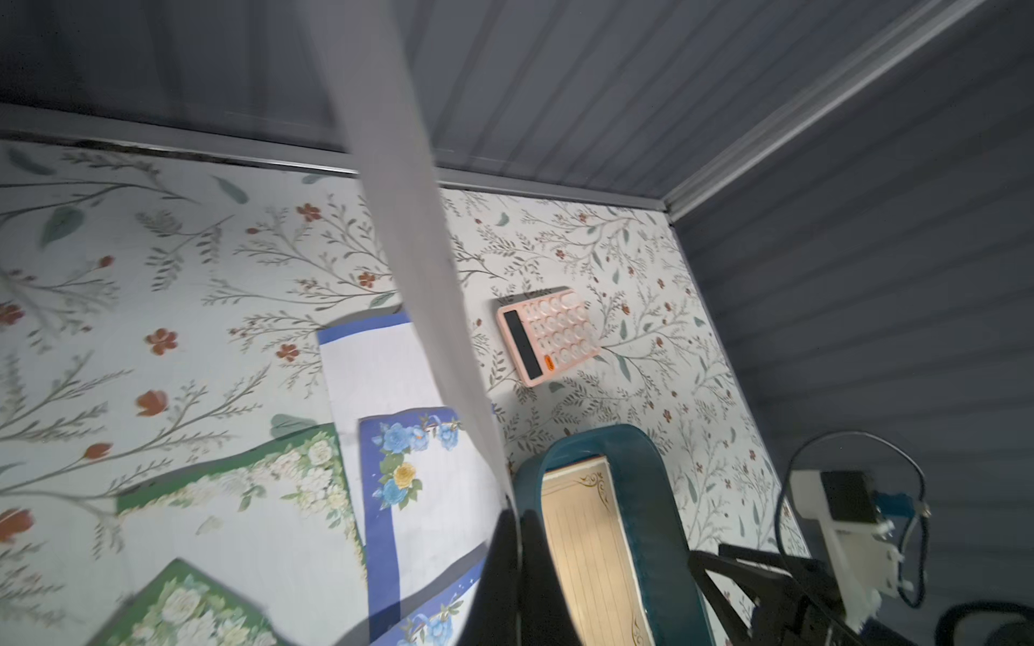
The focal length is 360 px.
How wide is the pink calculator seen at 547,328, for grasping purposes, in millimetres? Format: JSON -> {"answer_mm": 83}
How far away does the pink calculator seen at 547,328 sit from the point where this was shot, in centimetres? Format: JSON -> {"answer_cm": 41.9}
